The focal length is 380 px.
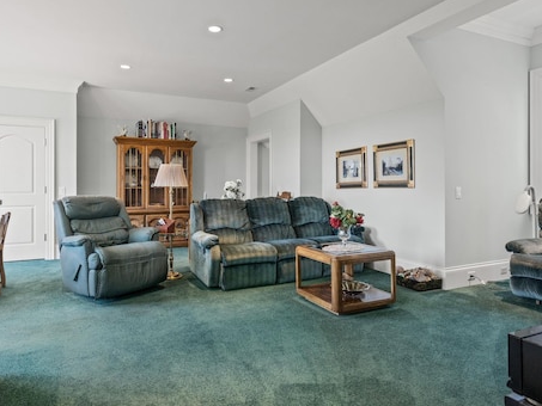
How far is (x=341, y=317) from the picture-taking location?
10.5ft

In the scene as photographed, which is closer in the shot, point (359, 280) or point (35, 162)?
point (359, 280)

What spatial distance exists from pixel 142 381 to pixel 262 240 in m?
2.72

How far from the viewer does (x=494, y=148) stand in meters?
4.39

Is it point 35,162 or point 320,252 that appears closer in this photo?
point 320,252

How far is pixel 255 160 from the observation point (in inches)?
300

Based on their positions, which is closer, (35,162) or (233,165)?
(35,162)

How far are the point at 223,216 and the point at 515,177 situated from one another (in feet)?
11.5

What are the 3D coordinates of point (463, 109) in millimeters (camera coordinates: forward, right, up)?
(4150, 2098, 1029)

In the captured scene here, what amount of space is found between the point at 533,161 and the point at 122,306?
482 cm

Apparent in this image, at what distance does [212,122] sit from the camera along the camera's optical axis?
7290 millimetres

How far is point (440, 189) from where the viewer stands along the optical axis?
4097 mm

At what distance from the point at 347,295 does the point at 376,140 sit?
2284mm

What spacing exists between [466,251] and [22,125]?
6.03 m

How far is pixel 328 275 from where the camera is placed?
15.2 ft

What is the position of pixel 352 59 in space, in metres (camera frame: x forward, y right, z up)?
(4.43, 0.96, 1.70)

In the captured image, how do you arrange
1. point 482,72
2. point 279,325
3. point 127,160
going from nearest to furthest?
point 279,325 < point 482,72 < point 127,160

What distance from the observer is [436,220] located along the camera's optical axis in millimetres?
4185

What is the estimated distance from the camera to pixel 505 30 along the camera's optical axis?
4313 millimetres

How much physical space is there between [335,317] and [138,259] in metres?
1.92

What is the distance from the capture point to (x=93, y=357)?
2.48 metres

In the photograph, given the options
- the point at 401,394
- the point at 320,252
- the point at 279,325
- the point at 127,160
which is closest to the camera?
the point at 401,394

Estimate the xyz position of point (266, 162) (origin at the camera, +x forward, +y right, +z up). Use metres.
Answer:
(7.87, -0.11, 0.84)
